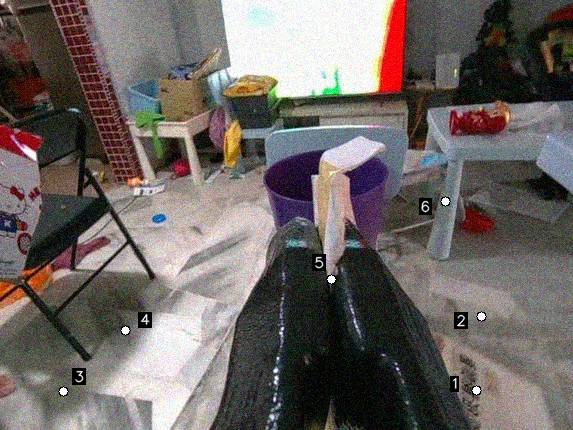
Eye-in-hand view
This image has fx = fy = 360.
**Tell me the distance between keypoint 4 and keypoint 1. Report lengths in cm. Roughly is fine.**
about 111 cm

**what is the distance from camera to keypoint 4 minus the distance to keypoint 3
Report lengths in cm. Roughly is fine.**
about 19 cm

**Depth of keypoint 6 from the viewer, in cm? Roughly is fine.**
about 128 cm

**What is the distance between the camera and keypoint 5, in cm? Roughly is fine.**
about 7 cm

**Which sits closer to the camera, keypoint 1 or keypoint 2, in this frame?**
keypoint 1

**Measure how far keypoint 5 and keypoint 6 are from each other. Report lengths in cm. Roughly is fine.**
about 134 cm

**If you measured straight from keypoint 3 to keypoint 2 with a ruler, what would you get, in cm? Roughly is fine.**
about 129 cm

